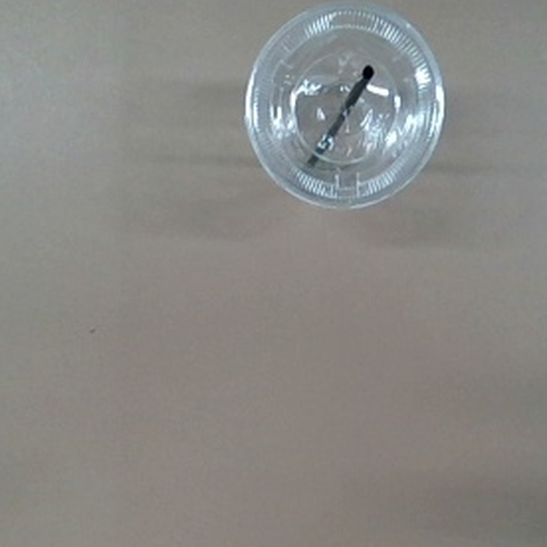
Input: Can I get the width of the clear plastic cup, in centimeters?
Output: 9.8 centimetres
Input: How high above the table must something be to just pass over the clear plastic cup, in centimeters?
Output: 17.1 centimetres
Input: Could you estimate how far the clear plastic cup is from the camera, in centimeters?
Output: 38.2 centimetres
